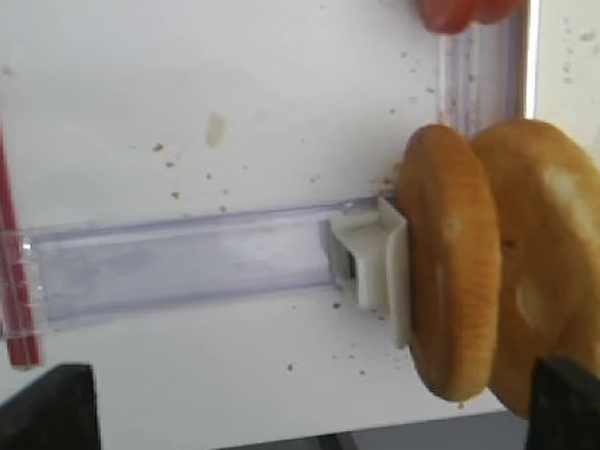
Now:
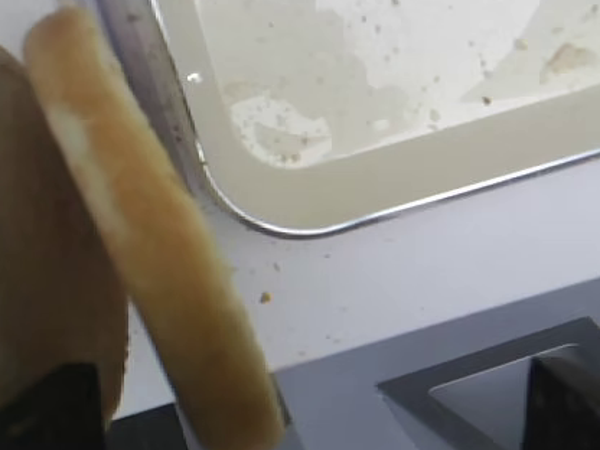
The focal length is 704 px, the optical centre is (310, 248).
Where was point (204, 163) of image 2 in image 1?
hidden
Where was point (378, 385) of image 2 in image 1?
out of view
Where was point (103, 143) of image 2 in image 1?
[589, 190]
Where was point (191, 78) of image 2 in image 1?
hidden
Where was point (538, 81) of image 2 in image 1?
out of view
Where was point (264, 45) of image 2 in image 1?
hidden
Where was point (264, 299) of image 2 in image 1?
hidden
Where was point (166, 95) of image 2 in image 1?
hidden
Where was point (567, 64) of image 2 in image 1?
out of view
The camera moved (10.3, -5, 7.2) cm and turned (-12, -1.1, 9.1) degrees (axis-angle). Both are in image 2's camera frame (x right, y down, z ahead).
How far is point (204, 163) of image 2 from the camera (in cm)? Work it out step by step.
Same point in image 1: hidden, so can't triangulate
Depth ≈ 17.7 cm
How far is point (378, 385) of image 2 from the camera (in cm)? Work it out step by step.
Same point in image 1: out of view, so can't triangulate
Depth ≈ 49.7 cm
